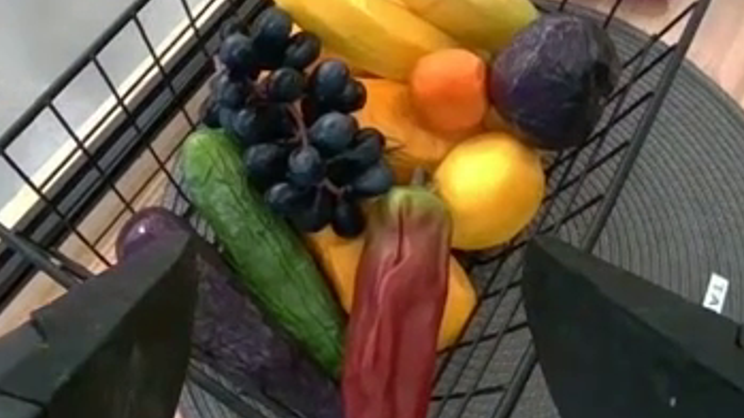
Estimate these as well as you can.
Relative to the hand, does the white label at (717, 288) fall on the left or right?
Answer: Right.
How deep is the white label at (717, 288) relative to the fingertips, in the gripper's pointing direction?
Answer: The white label at (717, 288) is 8.7 in ahead.
